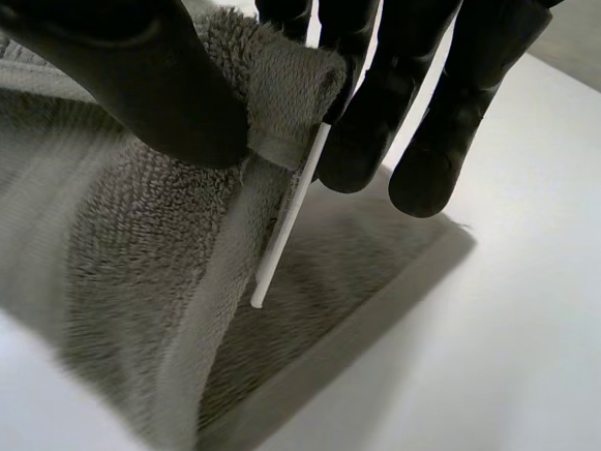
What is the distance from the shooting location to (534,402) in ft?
0.70

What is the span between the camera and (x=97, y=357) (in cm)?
17.1

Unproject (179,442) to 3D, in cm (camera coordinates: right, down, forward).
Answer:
(-4.9, 8.7, 16.3)

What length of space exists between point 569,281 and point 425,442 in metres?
0.17

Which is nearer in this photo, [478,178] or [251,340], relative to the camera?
[251,340]

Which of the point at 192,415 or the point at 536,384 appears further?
the point at 536,384

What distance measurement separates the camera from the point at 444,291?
0.24 meters

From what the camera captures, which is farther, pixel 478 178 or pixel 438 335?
pixel 478 178

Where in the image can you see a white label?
(286, 218)

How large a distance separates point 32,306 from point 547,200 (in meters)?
0.36

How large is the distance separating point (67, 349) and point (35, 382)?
0.02 m

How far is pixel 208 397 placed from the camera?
17.8 centimetres

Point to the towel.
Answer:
(140, 238)

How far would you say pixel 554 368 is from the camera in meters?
0.23

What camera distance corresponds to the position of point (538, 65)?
54.3cm

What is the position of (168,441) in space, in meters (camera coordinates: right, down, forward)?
(-0.053, 0.086, 0.163)

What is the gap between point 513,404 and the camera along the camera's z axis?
0.21m

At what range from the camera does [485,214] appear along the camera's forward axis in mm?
301

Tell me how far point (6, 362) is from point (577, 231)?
0.37 metres
